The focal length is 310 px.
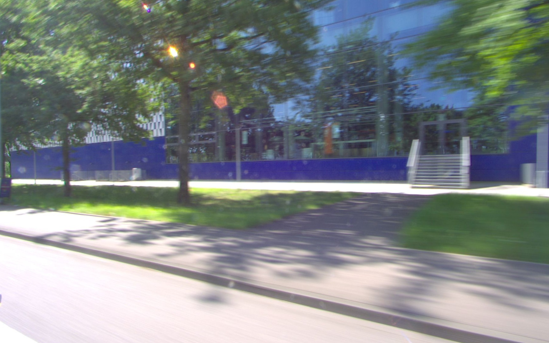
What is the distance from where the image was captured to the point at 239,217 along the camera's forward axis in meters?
8.08

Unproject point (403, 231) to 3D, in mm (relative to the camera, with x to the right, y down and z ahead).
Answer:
(2726, 1211, 6557)

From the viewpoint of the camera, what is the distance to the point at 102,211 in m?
10.3

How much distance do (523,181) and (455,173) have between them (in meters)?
3.52

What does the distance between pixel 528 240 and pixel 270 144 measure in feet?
118

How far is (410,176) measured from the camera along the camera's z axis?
17638mm

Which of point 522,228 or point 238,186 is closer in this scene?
point 522,228

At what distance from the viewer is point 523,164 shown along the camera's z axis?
60.9 ft

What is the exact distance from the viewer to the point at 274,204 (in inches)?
519

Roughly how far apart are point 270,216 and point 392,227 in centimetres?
304

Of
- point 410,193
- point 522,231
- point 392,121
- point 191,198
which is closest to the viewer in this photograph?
point 522,231

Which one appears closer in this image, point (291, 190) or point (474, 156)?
point (291, 190)

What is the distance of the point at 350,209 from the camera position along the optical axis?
10.2 m

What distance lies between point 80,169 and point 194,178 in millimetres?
22499

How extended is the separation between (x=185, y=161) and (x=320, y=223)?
805cm

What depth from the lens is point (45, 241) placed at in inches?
274

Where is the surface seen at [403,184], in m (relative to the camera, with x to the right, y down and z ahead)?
(8.52, 0.85, 20.48)

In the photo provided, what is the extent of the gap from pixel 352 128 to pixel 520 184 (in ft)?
62.5

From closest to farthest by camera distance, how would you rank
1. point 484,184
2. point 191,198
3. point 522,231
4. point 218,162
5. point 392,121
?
point 522,231 < point 191,198 < point 484,184 < point 218,162 < point 392,121

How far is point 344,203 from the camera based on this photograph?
1191 cm

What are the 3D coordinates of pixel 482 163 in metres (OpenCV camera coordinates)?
(13.19, -0.48, 19.66)

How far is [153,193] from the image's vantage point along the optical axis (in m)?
19.9

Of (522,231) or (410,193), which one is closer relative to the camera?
(522,231)
